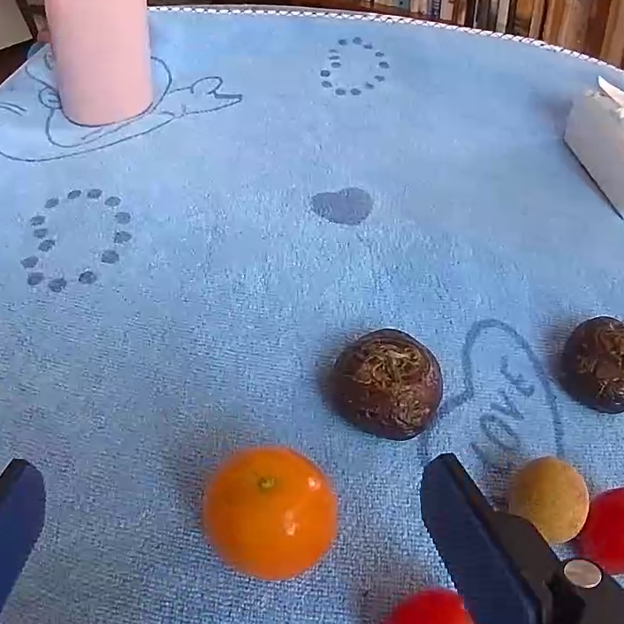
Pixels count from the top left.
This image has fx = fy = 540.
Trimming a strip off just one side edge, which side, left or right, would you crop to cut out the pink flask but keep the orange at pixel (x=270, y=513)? left
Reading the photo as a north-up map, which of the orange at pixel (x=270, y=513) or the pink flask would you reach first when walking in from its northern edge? the pink flask
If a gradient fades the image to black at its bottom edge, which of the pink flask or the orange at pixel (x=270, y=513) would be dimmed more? the orange
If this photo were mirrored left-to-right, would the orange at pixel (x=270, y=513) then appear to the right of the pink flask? no
